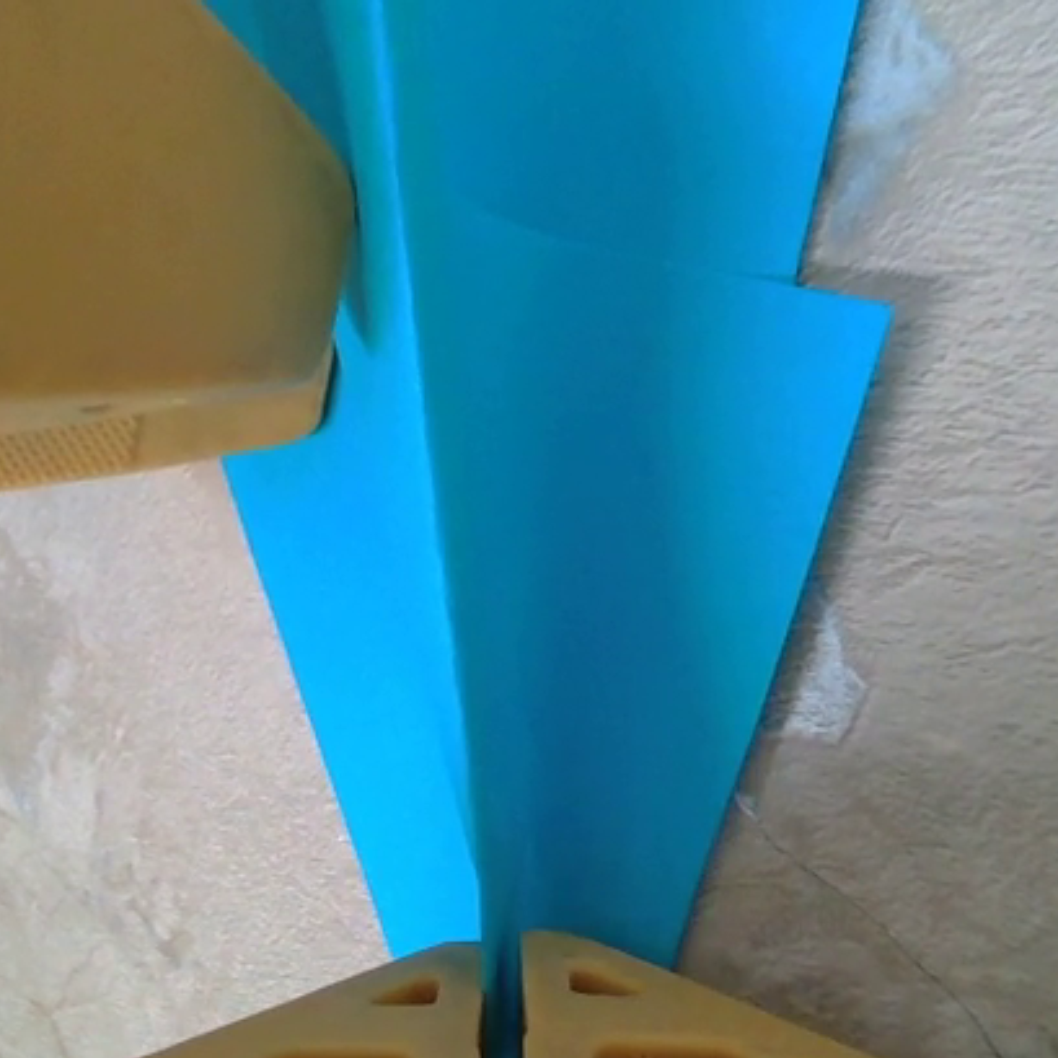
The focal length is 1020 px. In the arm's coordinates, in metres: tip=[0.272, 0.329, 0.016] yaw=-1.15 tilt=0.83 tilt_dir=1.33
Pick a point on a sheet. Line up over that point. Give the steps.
Sheet: pixel (585, 518)
Spot straight below the gripper: (540, 968)
Offset right in the picture ≈ 0.011 m
Offset up in the picture ≈ 0.042 m
Picture right, in the arm's axes = (cos(yaw), sin(yaw)) = (cos(-1.15), sin(-1.15)) = (0.408, -0.913)
Picture up, in the arm's axes = (-sin(yaw), cos(yaw)) = (0.913, 0.408)
Move = offset right × picture right + offset up × picture up = 0.011 × (0.408, -0.913) + 0.042 × (0.913, 0.408) = (0.043, 0.007) m
Goal = tip + move = (0.272, 0.329) + (0.043, 0.007) = (0.315, 0.336) m
Length of the move = √(0.043² + 0.007²) = 0.044 m
Lined up before moving (within 0.02 m)? 0.044 ≥ 0.02, so no
